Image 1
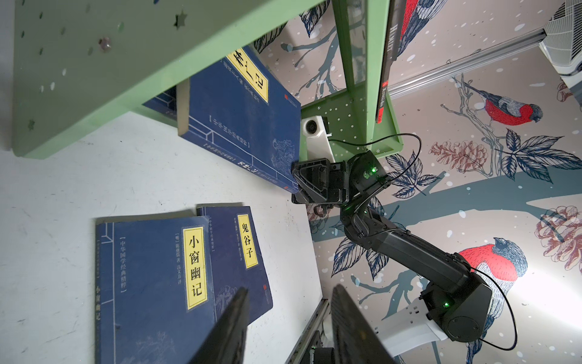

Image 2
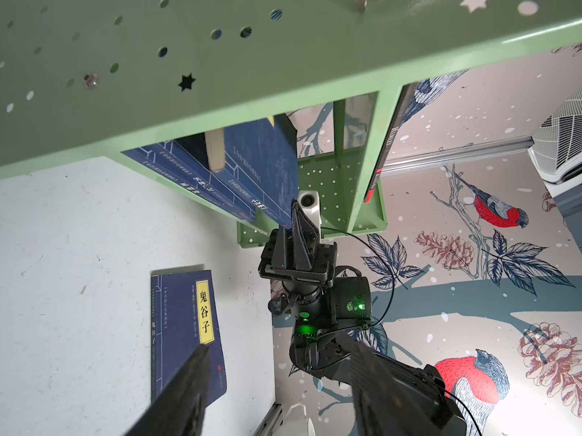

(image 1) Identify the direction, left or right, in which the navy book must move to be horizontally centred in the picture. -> Right.
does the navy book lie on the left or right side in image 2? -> Left.
